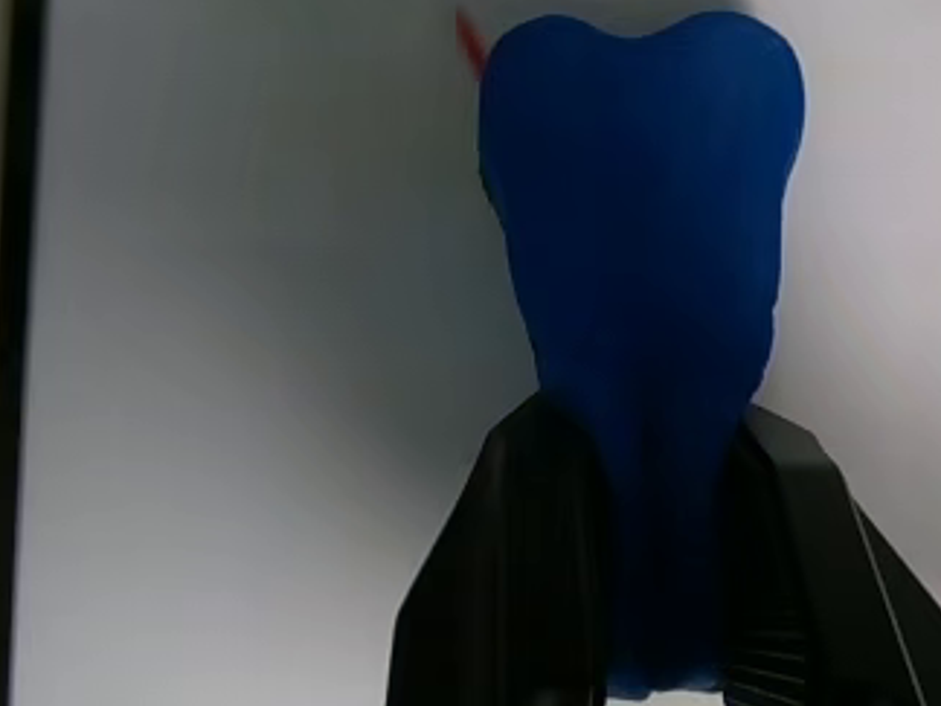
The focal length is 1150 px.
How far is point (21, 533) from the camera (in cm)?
14.4
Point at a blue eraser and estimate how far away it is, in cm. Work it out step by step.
Pixel: (637, 155)
Edge pixels: (641, 39), (641, 695)
Apparent size = 695 − 39 = 656 px
Actual size ≈ 7.0 cm
Depth = focal length × actual size / apparent size = 1150 × 7.0 / 656 = 12.3 cm
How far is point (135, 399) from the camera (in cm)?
14.3
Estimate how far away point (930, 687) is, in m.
0.088
